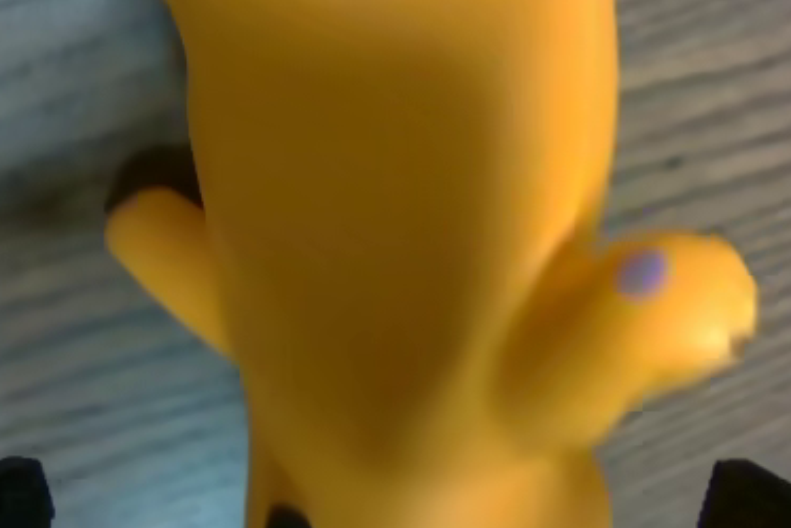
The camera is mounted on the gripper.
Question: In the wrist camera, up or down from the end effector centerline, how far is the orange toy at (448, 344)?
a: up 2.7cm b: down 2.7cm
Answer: a: up 2.7cm

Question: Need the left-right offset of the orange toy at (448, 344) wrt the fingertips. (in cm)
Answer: Right 1.0cm.

